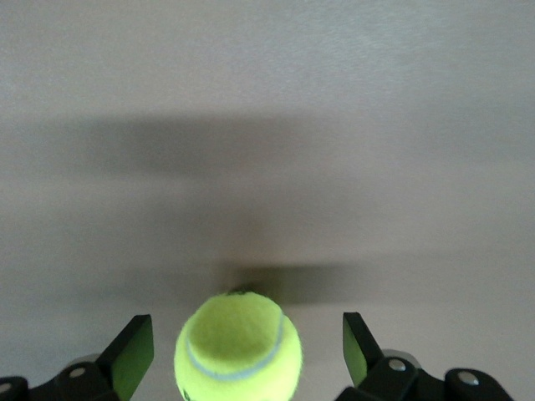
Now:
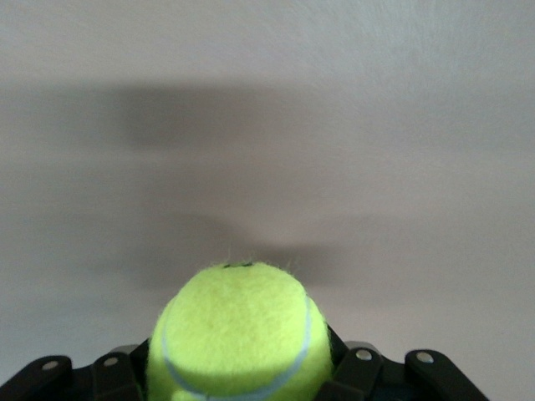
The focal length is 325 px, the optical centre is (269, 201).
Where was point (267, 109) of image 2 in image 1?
[179, 177]
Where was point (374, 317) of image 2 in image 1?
[310, 360]
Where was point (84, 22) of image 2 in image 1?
[14, 115]
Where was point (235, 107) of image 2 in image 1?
[151, 178]
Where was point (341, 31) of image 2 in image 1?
[234, 110]
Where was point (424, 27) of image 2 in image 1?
[306, 102]
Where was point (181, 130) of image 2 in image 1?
[107, 199]
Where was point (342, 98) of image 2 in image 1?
[244, 165]
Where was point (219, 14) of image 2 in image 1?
[127, 103]
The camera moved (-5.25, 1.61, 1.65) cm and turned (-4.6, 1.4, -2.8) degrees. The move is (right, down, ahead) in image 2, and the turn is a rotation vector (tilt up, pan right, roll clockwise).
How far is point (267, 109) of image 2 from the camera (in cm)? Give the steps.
Same point in image 1: (179, 177)
Lens distortion: small
Without the rotation = (179, 177) rotated by (4.6, -1.4, 2.8) degrees = (171, 146)
Shift in x = 171 - 267 = -96 px
Pixels from centre = 171 - 269 = -98 px
Depth = (focal length · move right - pixels from centre · move ahead) / shift = (325 · (-5.25) - (-98) · 1.65) / (-96) = (-1706.25 - (-161.7)) / (-96) = -1544.55 / (-96) = 16.1 cm
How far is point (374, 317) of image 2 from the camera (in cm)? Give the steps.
Same point in image 1: (310, 360)
Lens distortion: small
Without the rotation = (310, 360) rotated by (4.6, -1.4, 2.8) degrees = (294, 330)
Shift in x = 294 - 374 = -80 px
Pixels from centre = 294 - 269 = 25 px
Depth = (focal length · move right - pixels from centre · move ahead) / shift = (325 · (-5.25) - 25 · 1.65) / (-80) = (-1706.25 - 41.25) / (-80) = -1747.5 / (-80) = 21.8 cm
